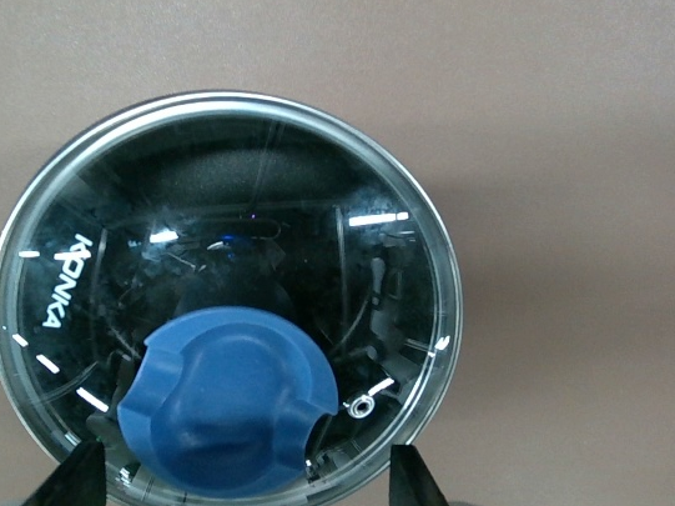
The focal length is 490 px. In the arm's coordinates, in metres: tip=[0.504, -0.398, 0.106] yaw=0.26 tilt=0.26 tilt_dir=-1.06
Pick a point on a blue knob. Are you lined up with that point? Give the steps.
Blue knob: pixel (223, 405)
Spot straight below the gripper: (249, 453)
Offset right in the image ≈ -0.006 m
Offset up in the image ≈ 0.031 m
Image right, in the arm's axes = (cos(yaw), sin(yaw)) = (cos(0.26), sin(0.26)) = (0.966, 0.257)
Image up, in the arm's axes = (-sin(yaw), cos(yaw)) = (-0.257, 0.966)
Move = offset right * image right + offset up * image up = -0.006 * (0.966, 0.257) + 0.031 * (-0.257, 0.966) = (-0.014, 0.028) m
Target = tip + move = (0.504, -0.398) + (-0.014, 0.028) = (0.490, -0.370) m
Length of the move = sqrt((-0.014)^2 + 0.028^2) = 0.031 m
Lined up (within 0.02 m)? 0.031 >= 0.02, so no
